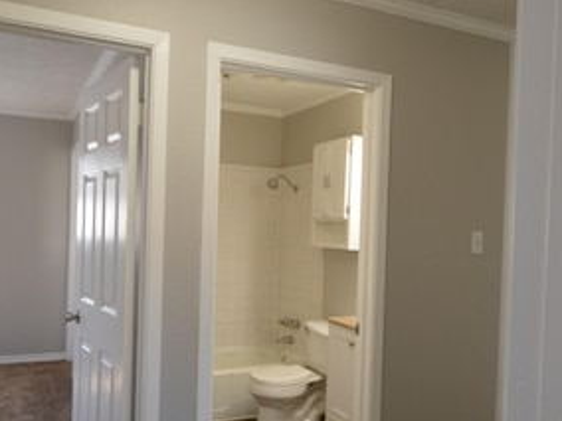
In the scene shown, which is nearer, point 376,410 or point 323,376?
point 376,410

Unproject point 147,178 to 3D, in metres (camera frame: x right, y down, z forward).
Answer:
(-0.49, -0.11, 2.00)

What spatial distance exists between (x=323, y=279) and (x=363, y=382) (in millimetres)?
1791

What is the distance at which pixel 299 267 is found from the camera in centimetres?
452

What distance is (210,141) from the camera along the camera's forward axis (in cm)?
210

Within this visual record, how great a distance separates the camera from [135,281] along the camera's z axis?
2.08 m

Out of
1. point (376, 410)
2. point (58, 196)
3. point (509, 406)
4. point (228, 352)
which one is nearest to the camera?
point (509, 406)

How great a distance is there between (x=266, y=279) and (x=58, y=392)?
194 cm

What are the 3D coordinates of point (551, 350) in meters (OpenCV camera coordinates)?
(0.25, 0.13, 0.49)

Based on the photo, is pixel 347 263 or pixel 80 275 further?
pixel 347 263

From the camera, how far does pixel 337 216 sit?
3.65m

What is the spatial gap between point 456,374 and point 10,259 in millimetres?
4291

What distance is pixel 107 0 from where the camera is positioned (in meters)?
1.96

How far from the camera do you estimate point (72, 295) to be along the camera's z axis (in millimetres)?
5117

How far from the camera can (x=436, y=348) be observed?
2.62m

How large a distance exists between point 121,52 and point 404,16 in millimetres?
1295

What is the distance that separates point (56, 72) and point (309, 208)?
2153mm

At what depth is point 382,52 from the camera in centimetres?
250

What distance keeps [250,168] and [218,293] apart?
1.11 meters

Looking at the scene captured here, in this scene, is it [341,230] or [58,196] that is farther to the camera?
[58,196]

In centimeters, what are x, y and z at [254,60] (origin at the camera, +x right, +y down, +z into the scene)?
(-11, -60, 218)

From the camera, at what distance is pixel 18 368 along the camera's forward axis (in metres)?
4.99

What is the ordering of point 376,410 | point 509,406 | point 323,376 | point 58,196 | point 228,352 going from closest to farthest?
1. point 509,406
2. point 376,410
3. point 323,376
4. point 228,352
5. point 58,196
